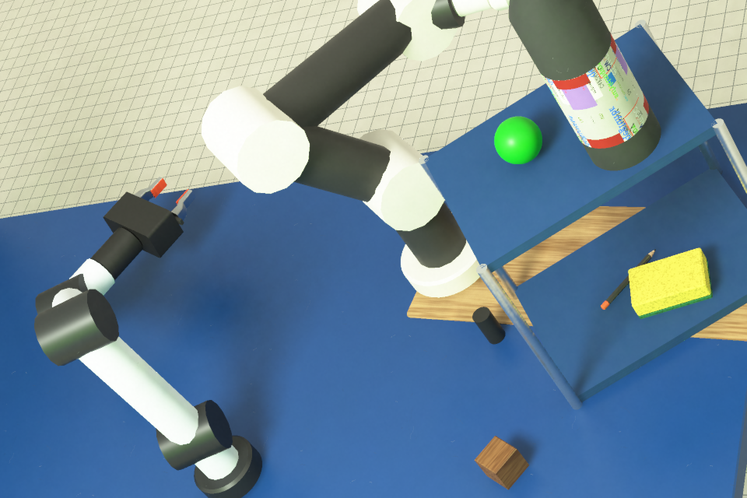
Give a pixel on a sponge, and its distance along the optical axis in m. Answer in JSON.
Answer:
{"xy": [670, 283], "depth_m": 2.190}

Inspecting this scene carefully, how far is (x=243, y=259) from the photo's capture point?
2683 mm

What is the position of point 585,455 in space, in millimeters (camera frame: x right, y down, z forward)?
(259, 253, 2143)

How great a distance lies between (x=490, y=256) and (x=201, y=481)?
1.969 feet

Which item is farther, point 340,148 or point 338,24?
point 338,24

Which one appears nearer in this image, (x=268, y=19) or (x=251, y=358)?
(x=251, y=358)

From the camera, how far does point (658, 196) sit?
2.355m

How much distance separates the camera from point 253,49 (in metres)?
4.276

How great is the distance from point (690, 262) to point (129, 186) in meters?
2.204

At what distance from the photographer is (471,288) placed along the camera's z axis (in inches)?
94.95

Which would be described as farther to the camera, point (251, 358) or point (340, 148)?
point (251, 358)

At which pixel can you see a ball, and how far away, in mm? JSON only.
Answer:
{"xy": [518, 140], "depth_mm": 2044}

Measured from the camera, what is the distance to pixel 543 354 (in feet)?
6.936

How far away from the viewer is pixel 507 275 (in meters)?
2.329

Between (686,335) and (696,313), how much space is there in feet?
0.099

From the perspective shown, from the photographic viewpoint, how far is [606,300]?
225.3 cm

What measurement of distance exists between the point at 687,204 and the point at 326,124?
174.9cm

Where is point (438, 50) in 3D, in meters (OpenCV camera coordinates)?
(0.089, -0.272, 2.406)

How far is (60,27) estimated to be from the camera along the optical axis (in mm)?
4777
